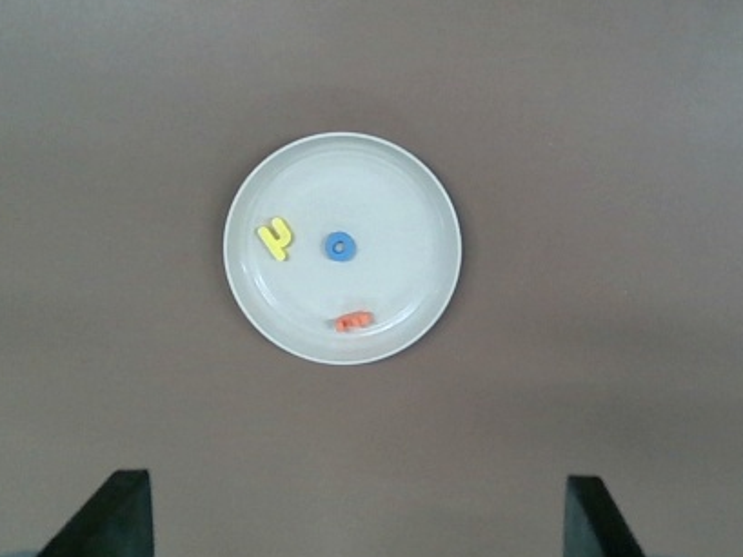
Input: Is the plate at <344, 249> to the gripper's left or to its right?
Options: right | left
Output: left
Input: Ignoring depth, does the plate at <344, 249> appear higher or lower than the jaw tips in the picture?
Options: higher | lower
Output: higher
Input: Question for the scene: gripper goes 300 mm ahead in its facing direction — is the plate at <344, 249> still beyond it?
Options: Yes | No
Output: Yes
